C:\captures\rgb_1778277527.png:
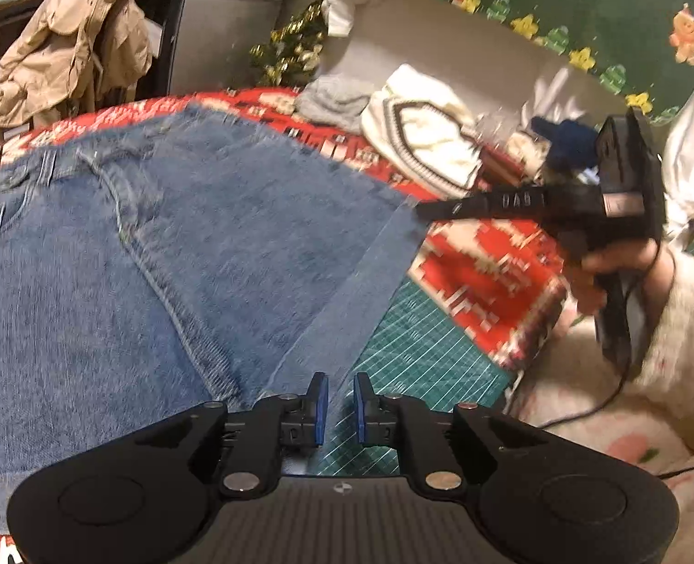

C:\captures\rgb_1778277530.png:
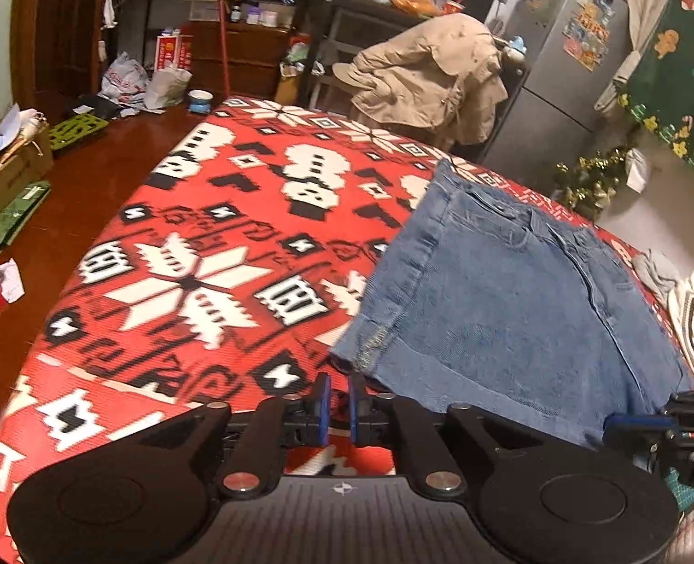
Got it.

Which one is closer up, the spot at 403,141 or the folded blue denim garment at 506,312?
the folded blue denim garment at 506,312
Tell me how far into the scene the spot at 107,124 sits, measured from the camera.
110.5cm
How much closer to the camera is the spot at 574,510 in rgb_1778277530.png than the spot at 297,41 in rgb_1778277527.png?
111.8cm
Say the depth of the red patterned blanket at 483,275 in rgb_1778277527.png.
29.7cm
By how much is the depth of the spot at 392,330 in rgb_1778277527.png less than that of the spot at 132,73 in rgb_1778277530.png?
107.4cm
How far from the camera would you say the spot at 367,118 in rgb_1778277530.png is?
92.8cm
